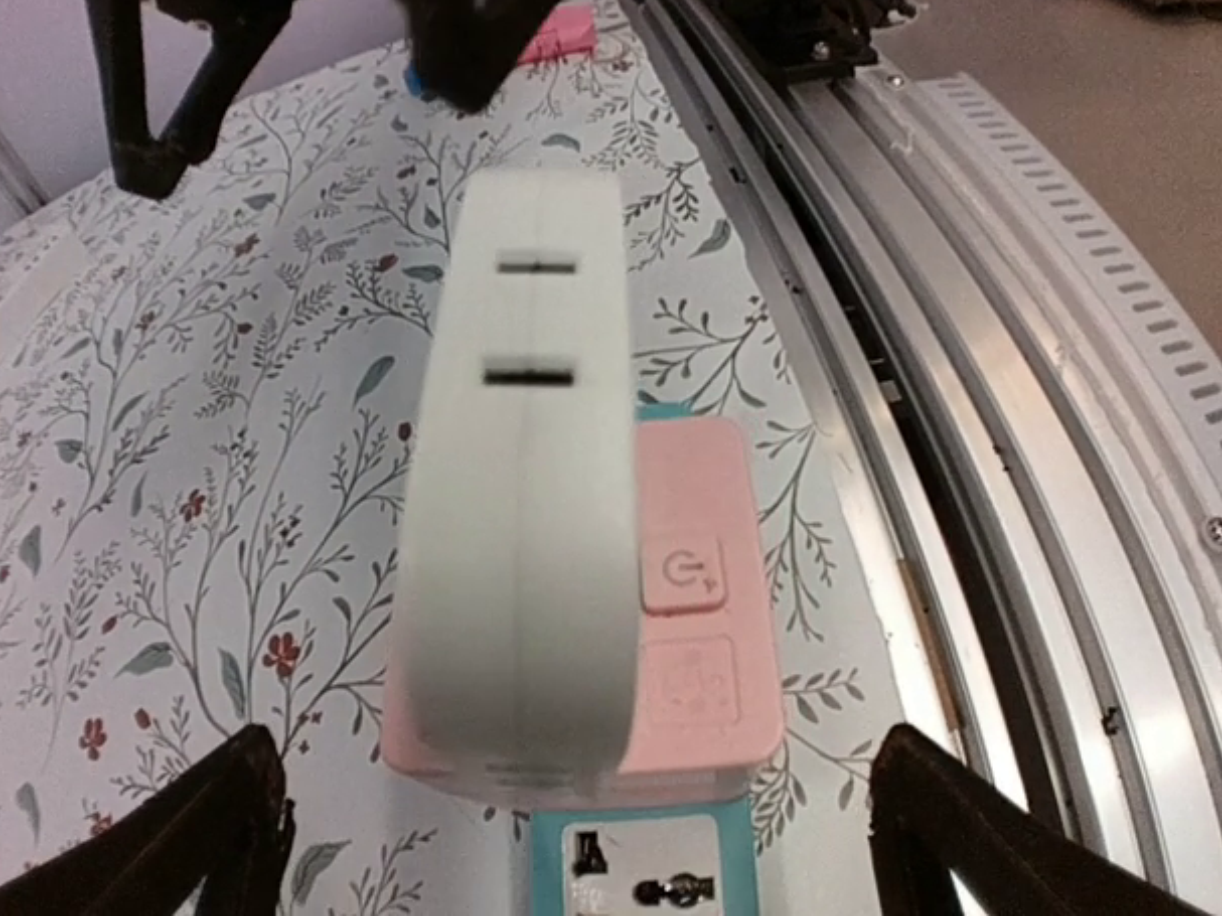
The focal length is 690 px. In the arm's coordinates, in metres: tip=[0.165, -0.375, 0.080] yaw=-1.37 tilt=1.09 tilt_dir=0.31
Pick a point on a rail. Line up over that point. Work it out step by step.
Rail: pixel (985, 355)
Where the gripper would land: (577, 778)
Offset right in the image ≈ 0.129 m
Offset up in the image ≈ 0.133 m
Image right, in the arm's axes = (cos(yaw), sin(yaw)) = (cos(-1.37), sin(-1.37)) = (0.199, -0.980)
Image up, in the arm's axes = (-sin(yaw), cos(yaw)) = (0.980, 0.199)
Move = offset right × image right + offset up × image up = 0.129 × (0.199, -0.980) + 0.133 × (0.980, 0.199) = (0.156, -0.100) m
Target = tip + move = (0.165, -0.375) + (0.156, -0.100) = (0.321, -0.475) m
Length of the move = √(0.156² + (-0.100)²) = 0.185 m
Lined up to begin with (within 0.02 m)? 0.185 ≥ 0.02, so no
